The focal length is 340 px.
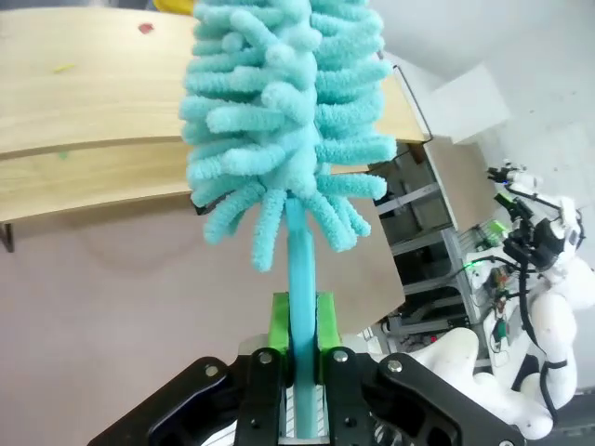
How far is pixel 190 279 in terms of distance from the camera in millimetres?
645

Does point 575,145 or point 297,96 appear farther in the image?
point 575,145

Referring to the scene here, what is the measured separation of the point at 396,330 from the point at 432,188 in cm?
101.7

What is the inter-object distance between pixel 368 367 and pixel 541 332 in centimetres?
65.0

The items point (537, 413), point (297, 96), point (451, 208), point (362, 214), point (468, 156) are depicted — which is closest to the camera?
point (297, 96)

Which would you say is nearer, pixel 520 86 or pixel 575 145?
pixel 575 145

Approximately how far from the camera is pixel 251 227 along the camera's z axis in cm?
77.4

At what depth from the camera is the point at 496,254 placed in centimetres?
172.0

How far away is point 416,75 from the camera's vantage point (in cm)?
211.9

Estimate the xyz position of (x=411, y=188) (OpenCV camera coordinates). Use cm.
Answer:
(109.7, -39.3, 315.5)

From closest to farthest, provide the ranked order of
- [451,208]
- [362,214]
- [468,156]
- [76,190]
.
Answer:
[76,190] < [362,214] < [451,208] < [468,156]

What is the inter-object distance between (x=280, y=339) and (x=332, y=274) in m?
0.787

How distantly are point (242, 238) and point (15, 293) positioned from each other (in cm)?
49.3

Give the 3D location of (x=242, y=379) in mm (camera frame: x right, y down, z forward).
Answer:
(-19, 49, 102)

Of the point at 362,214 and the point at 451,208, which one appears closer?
the point at 362,214

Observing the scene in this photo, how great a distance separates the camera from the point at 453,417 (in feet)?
0.262

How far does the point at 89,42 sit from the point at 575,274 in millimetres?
905

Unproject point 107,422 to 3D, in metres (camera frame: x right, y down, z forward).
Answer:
(-0.336, 0.341, 0.455)

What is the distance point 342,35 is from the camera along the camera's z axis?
0.104 m

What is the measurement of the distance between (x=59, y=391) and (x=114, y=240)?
0.989 feet

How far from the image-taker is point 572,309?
0.545 m

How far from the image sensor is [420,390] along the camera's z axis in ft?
0.306

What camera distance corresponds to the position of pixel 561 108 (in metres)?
2.350
